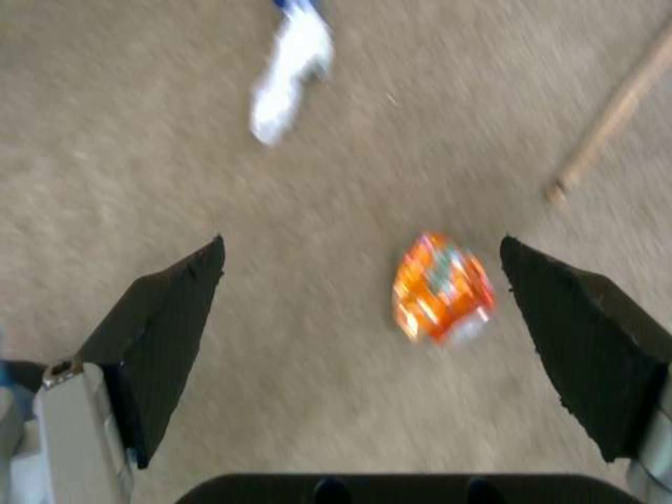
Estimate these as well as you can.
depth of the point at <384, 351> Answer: 35.8cm or so.
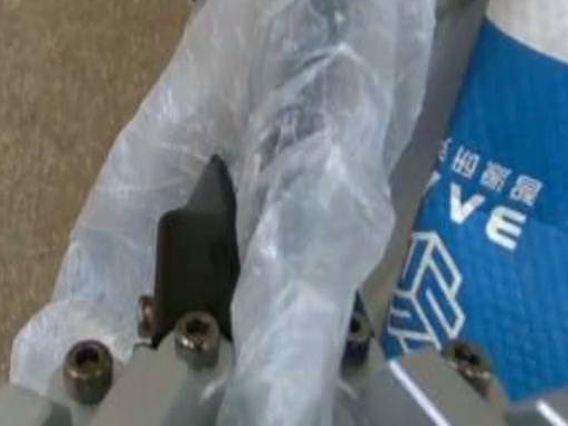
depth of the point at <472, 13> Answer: 17.2cm or so.
